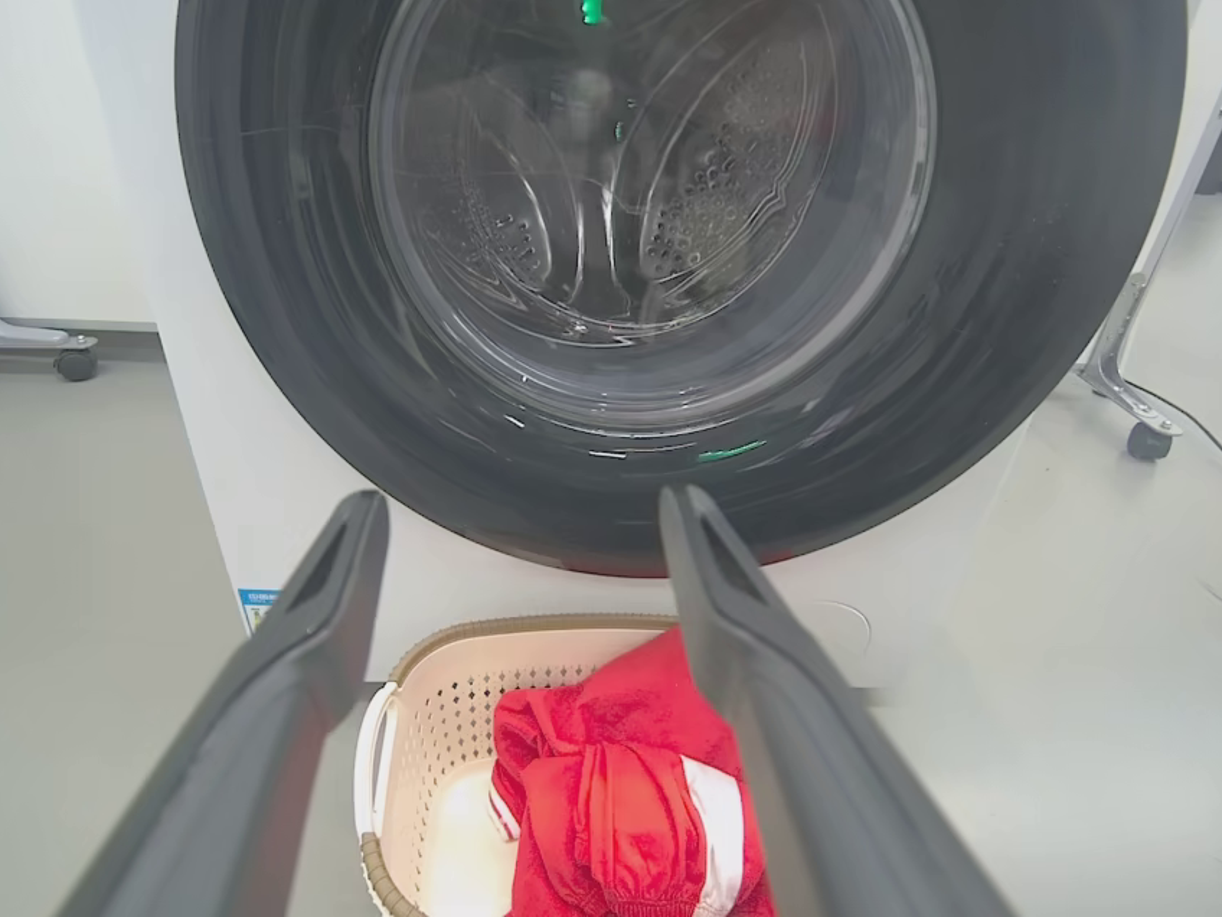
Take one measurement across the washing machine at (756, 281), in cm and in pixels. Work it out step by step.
True size ~ 48.3 cm
Endpoints: (149, 281), (1121, 281)
Apparent size = 1121 - 149 = 972 px
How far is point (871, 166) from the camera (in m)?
0.366
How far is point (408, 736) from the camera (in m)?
0.462
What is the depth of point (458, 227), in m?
0.408
